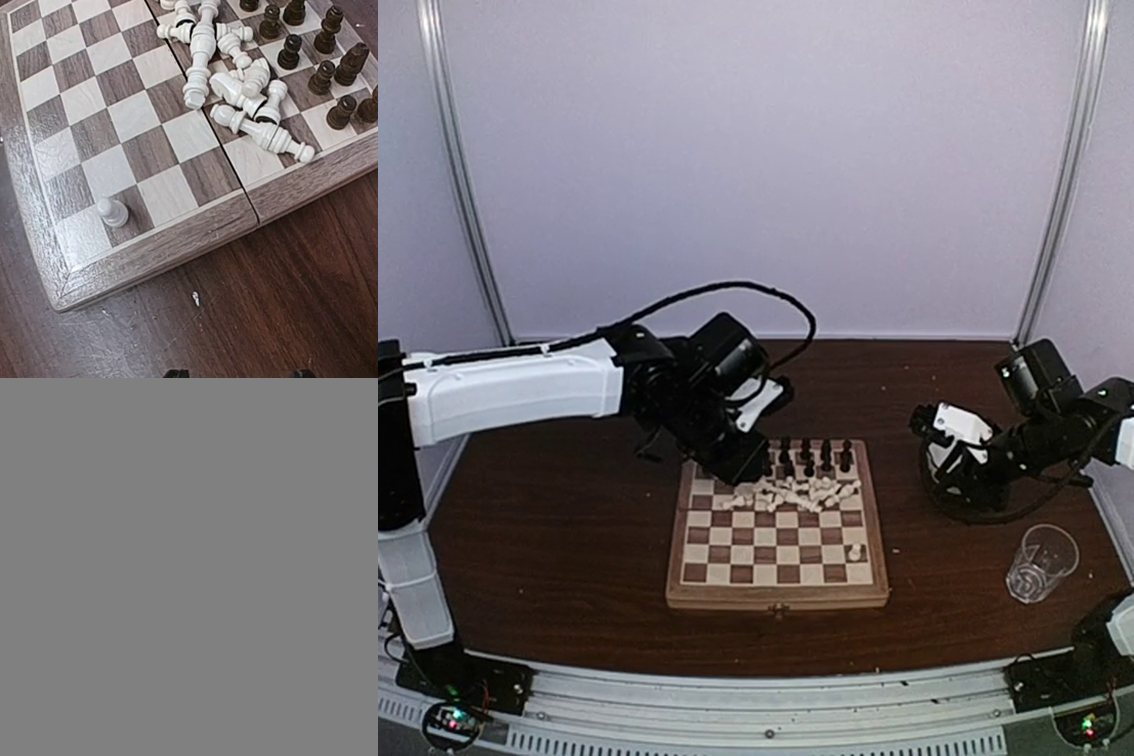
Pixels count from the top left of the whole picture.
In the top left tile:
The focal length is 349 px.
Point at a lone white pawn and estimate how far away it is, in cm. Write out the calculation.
Position in the image: (113, 210)
Endpoints: (102, 219), (123, 204)
Apparent size = sqrt((123 - 102)**2 + (219 - 204)**2) = 26 px
Real size ~ 1.6 cm
Distance = focal length * real size / apparent size = 349 * 1.6 / 26 = 21.5 cm
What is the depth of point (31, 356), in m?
0.205
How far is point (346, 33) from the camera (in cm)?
24.7
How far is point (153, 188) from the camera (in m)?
0.211
